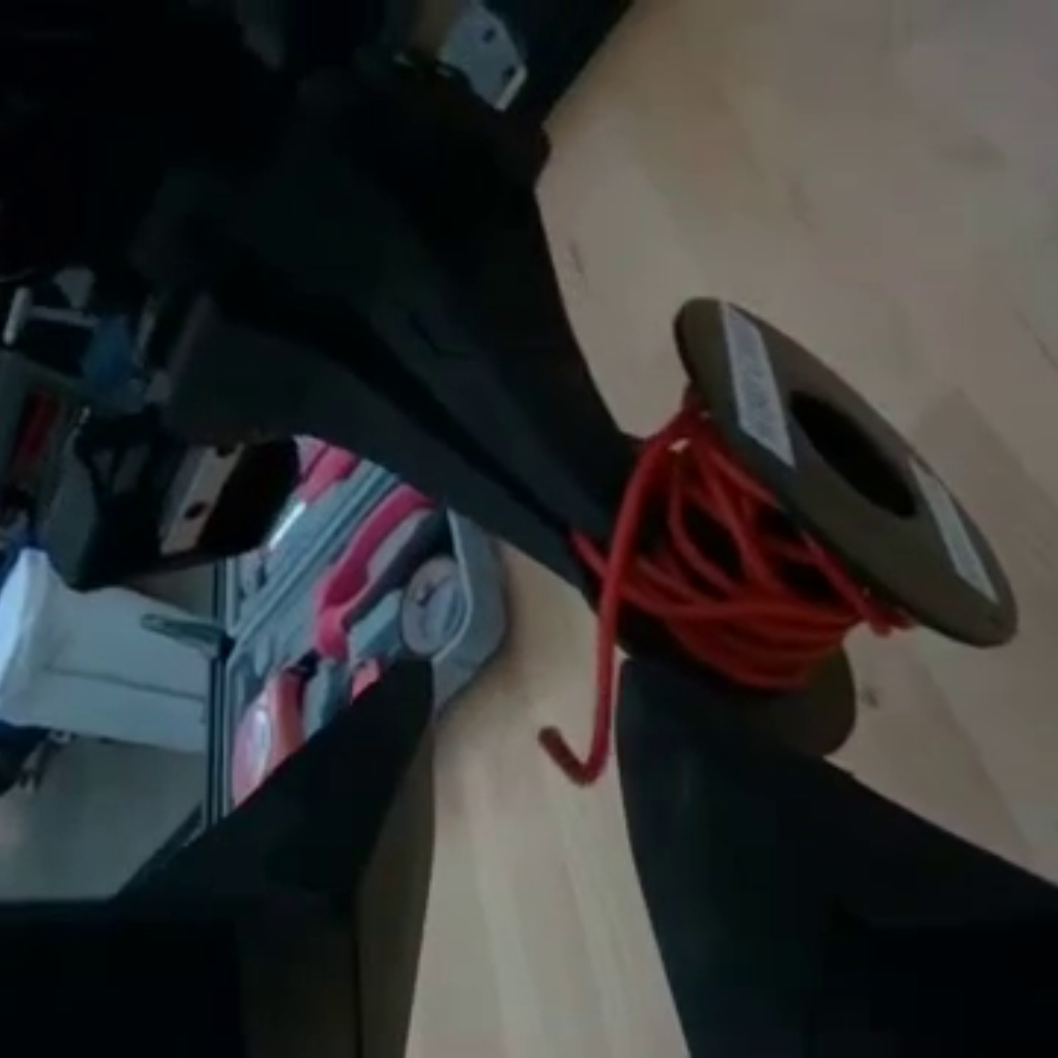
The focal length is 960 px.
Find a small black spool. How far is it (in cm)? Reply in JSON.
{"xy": [809, 436], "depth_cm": 14.5}
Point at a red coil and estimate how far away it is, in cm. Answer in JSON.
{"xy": [750, 627], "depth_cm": 13.6}
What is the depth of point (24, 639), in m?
2.316
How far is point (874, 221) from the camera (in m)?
0.281
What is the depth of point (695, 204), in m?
0.355
